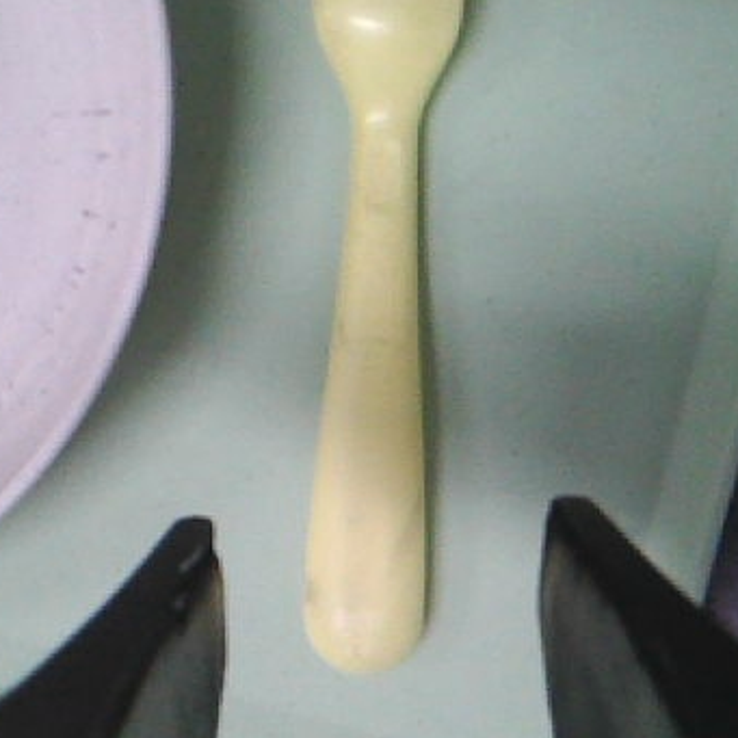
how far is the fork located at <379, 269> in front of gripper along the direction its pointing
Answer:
8 cm
